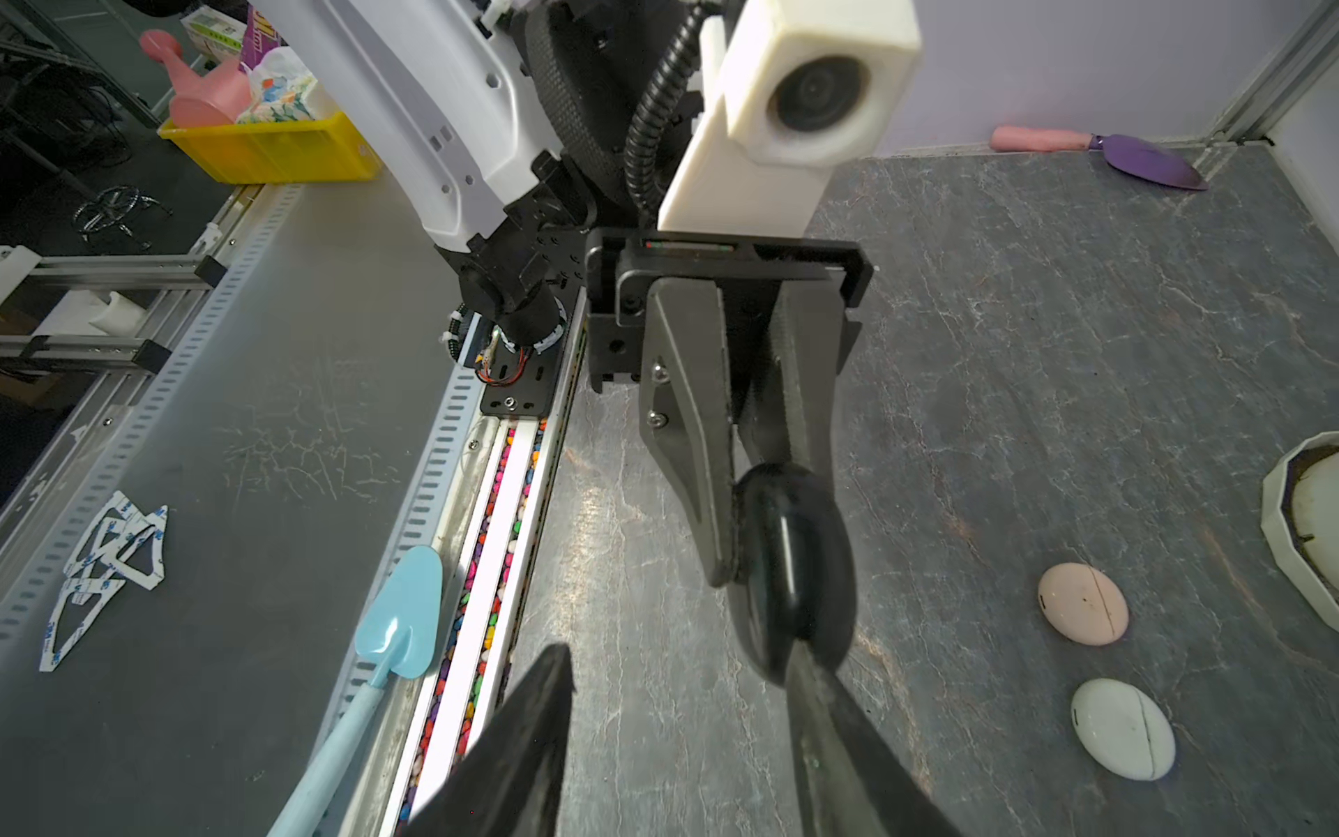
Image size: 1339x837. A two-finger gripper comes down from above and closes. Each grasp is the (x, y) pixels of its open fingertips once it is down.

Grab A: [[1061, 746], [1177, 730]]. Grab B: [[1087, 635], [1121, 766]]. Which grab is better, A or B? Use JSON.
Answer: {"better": "A", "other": "finger_hits_object"}

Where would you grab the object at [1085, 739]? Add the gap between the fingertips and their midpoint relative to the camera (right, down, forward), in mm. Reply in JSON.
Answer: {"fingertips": [[1097, 661], [1131, 797]], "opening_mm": 69, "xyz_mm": [278, 193, 298]}

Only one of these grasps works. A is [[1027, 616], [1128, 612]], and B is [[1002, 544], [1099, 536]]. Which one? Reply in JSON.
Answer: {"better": "A", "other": "misses"}

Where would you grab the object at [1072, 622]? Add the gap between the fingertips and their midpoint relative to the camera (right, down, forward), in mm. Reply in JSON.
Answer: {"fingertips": [[1046, 551], [1104, 663]], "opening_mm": 70, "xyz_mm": [279, 134, 330]}

